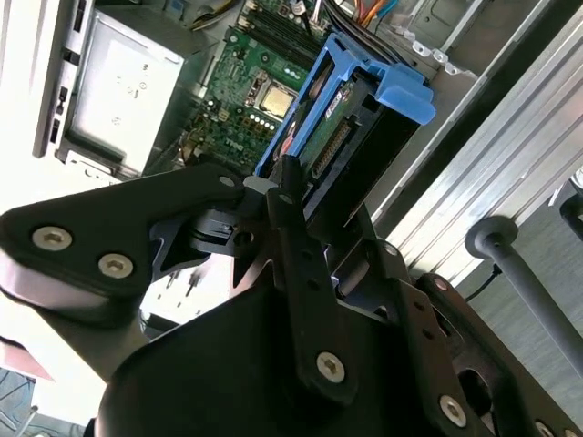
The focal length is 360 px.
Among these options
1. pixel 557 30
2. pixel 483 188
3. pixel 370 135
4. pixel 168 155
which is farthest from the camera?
pixel 483 188

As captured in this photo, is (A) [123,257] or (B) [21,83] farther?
(B) [21,83]

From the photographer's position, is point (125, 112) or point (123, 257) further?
point (125, 112)

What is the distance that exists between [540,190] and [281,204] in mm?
576

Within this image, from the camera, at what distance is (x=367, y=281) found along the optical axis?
0.117 m

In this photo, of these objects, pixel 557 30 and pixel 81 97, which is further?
pixel 81 97

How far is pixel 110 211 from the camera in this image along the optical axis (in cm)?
8.0

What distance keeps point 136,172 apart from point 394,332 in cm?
35.0

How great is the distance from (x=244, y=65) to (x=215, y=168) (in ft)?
1.239

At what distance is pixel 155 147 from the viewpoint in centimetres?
37.6

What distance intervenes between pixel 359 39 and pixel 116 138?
266mm

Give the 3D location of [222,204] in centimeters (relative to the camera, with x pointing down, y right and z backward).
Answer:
(-0.4, -2.0, -10.4)

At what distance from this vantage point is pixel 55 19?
289 mm

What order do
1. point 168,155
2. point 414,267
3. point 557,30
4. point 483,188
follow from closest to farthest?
point 557,30, point 168,155, point 483,188, point 414,267

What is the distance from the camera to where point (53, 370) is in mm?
68

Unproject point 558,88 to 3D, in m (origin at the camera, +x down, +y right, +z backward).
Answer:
(-0.167, 0.350, -0.465)

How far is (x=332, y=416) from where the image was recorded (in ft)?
0.209

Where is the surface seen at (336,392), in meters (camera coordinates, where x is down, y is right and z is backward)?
(0.031, 0.008, -0.062)

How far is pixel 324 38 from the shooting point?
417mm

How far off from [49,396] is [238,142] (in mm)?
2334

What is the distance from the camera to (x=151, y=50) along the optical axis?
312 millimetres

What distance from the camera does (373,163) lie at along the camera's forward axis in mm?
126

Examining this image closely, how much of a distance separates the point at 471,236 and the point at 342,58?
51.2 centimetres
